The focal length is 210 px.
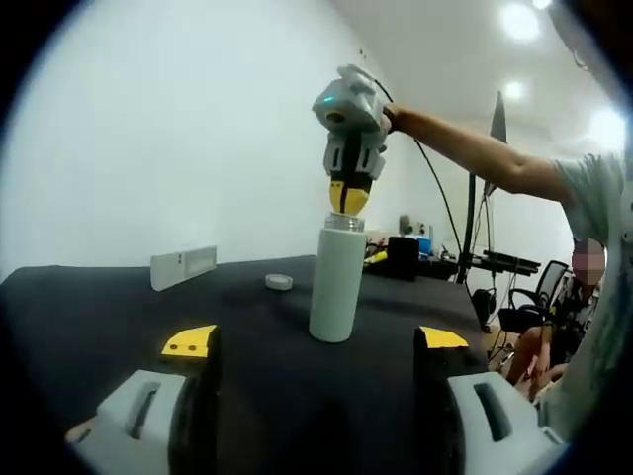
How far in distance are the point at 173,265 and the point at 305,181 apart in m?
0.661

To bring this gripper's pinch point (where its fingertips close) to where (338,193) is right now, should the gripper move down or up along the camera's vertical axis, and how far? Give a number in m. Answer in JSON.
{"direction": "up", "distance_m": 0.109}

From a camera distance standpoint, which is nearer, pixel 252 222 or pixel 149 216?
pixel 149 216

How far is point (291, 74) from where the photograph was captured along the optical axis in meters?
0.689

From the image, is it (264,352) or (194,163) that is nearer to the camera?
(264,352)

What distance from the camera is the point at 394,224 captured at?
204.2 cm

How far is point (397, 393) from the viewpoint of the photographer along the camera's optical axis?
0.148 meters

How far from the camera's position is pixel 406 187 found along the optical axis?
7.608 ft

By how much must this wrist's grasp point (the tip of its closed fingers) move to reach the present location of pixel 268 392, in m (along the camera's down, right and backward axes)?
(0.084, -0.043, -0.018)

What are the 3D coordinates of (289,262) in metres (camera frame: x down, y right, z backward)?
(0.090, -0.113, -0.753)

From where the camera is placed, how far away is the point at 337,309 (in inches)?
9.70

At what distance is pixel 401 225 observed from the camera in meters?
2.293

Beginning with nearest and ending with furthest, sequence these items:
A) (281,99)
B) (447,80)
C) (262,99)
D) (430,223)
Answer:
1. (262,99)
2. (281,99)
3. (447,80)
4. (430,223)

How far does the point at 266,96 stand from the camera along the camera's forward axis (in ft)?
2.047

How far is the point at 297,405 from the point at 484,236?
8.219 feet

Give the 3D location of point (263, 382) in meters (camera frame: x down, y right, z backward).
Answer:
(0.133, -0.052, -0.154)

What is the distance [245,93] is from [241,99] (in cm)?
3.1

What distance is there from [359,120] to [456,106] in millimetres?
2482

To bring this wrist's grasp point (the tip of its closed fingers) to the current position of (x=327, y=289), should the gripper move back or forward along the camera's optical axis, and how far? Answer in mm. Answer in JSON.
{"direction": "forward", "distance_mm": 122}

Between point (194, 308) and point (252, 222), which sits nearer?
point (194, 308)

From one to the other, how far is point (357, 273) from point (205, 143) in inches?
21.33

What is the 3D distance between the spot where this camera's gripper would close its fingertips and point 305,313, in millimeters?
221

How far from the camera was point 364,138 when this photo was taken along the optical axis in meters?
0.247

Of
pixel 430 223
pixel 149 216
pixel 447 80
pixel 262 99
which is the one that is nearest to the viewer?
pixel 149 216

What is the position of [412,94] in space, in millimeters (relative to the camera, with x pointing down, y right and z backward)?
(-1591, 1027, -1747)

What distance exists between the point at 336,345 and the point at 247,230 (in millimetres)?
534

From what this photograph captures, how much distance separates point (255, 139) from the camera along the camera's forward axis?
63.4 cm
